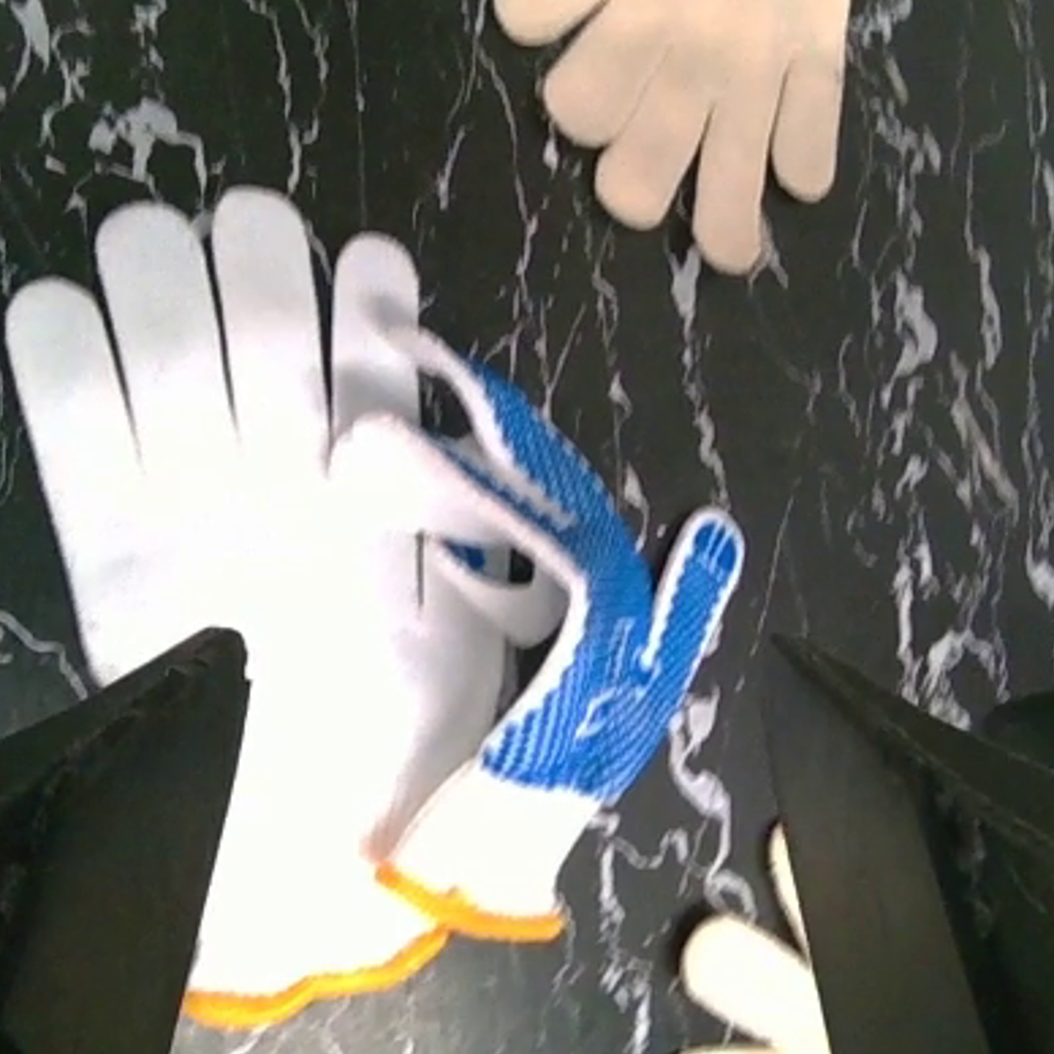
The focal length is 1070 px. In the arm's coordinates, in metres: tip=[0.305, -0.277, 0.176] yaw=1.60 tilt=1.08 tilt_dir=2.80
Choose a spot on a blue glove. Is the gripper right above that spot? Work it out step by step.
Blue glove: pixel (476, 859)
Spot straight below the gripper: (171, 639)
Offset right in the picture ≈ 0.085 m
Offset up in the picture ≈ -0.065 m
Picture right, in the arm's axes = (cos(yaw), sin(yaw)) = (cos(1.60), sin(1.60)) = (-0.029, 1.000)
Picture up, in the arm's axes = (-sin(yaw), cos(yaw)) = (-1.000, -0.029)
Move = offset right × picture right + offset up × picture up = 0.085 × (-0.029, 1.000) + (-0.065) × (-1.000, -0.029) = (0.063, 0.087) m
Target = tip + move = (0.305, -0.277) + (0.063, 0.087) = (0.368, -0.190) m
Length of the move = √(0.063² + 0.087²) = 0.107 m
Lined up (within 0.02 m)? 0.107 ≥ 0.02, so no
